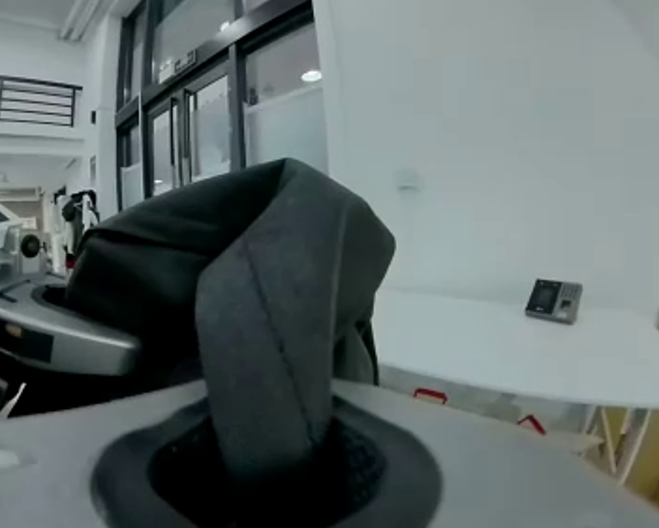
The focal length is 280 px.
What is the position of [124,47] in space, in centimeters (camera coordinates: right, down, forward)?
(-297.3, -330.0, 285.2)

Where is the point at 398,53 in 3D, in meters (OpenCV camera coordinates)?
(0.375, -0.980, 1.164)

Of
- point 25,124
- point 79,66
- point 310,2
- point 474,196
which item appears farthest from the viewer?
point 79,66

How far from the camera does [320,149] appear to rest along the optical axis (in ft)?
6.005

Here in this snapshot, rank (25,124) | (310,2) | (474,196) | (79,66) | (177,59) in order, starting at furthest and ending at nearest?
(79,66) > (25,124) > (177,59) > (310,2) > (474,196)

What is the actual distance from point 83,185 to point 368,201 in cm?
465.9

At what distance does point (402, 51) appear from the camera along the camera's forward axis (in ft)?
3.791

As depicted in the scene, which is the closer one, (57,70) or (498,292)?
(498,292)

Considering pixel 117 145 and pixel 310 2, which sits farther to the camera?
pixel 117 145

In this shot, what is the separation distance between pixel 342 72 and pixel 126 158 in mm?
3516

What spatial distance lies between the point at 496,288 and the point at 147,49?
4.322 metres

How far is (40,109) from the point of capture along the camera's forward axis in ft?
8.734

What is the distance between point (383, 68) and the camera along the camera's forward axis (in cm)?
121.4

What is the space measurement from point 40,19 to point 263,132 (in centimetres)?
517.6

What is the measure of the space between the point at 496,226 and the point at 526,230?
0.402 feet

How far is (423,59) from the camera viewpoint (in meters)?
1.126

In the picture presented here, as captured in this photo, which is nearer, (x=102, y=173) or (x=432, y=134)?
(x=432, y=134)

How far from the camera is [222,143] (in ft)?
7.280

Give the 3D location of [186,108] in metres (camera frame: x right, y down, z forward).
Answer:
(-1.366, -1.549, 2.312)

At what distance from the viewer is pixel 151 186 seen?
282.2cm

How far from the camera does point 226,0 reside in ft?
6.462

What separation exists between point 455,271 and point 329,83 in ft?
3.618

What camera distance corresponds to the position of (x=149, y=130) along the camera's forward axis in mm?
2701
